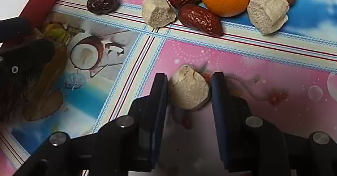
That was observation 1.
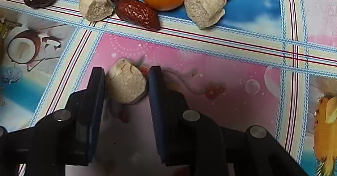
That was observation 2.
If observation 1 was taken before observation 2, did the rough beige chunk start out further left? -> no
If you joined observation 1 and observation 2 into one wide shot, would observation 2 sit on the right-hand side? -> yes
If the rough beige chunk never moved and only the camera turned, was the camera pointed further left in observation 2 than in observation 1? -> no
